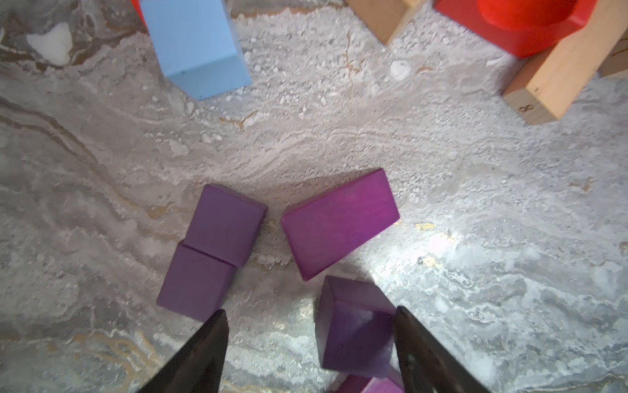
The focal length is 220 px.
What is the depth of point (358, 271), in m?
0.13
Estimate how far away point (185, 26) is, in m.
0.09
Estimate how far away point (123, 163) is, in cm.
11.5
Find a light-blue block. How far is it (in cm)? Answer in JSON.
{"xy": [190, 26], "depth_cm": 8.5}
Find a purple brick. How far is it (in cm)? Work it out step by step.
Pixel: (334, 221)
Endpoints: (329, 191), (353, 249)
Size in the image = √((353 - 329)² + (249 - 191)²) = 63 px
True size ≈ 3.0 cm
Depth = focal length × true size / size in the image = 220 × 3.0 / 63 = 10.5 cm
